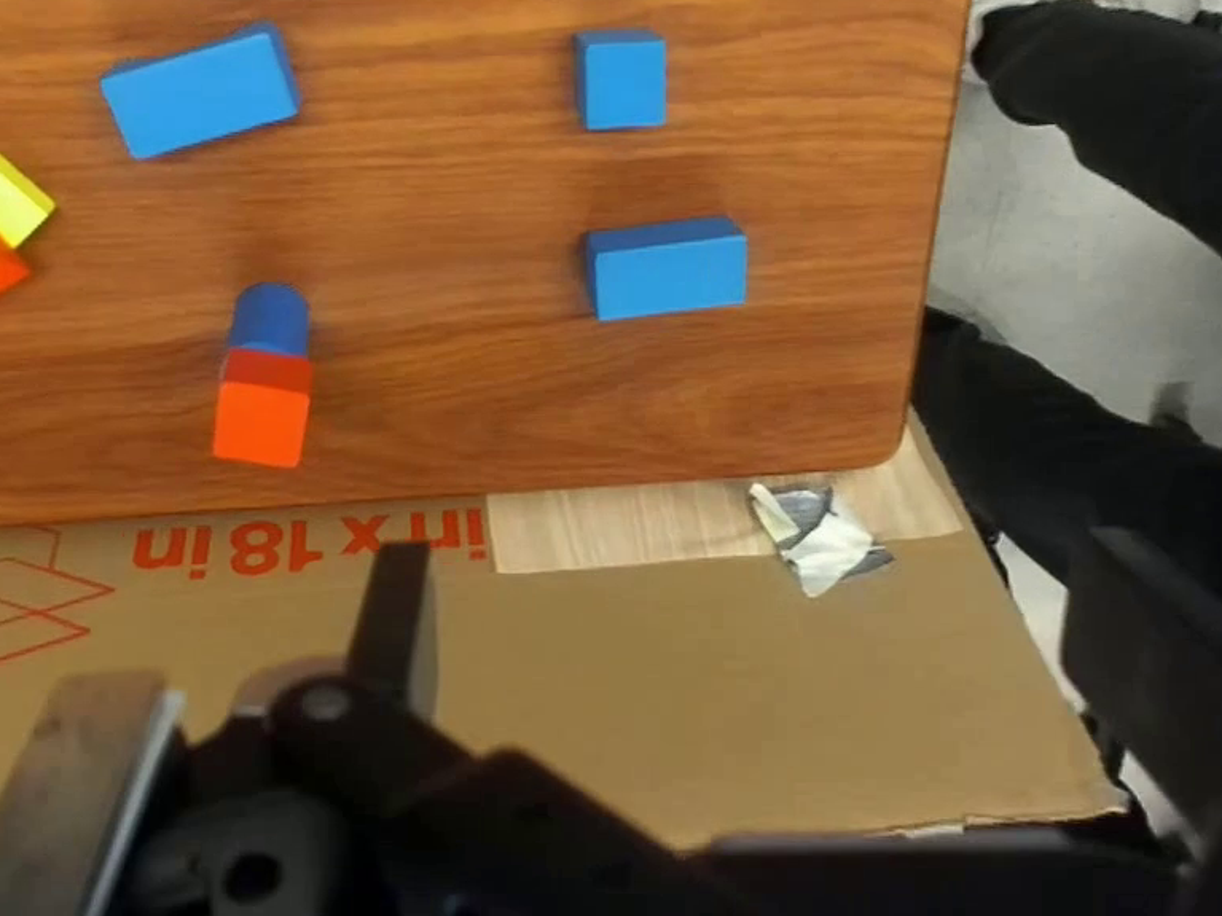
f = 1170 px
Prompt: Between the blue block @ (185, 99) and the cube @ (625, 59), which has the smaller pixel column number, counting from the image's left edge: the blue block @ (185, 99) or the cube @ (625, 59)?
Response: the blue block

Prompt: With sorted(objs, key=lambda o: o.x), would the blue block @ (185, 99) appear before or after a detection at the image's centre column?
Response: before

